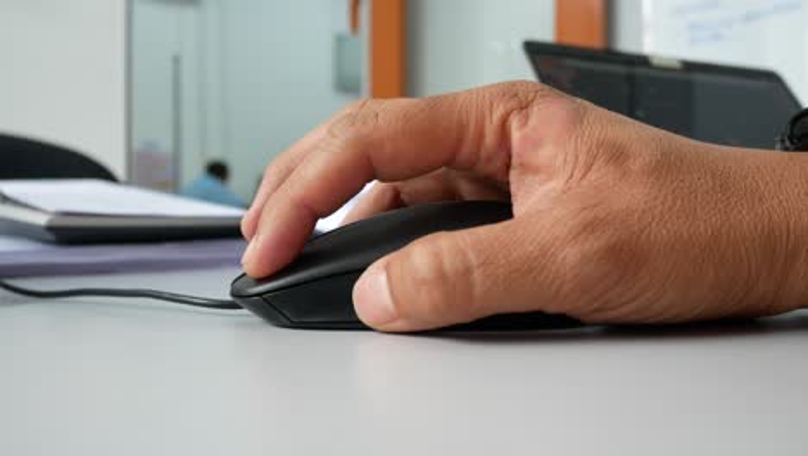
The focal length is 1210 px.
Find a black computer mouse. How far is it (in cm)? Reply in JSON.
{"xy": [347, 263], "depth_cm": 36.3}
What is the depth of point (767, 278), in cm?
35.8
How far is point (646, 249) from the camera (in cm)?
34.3
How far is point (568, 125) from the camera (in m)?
0.36
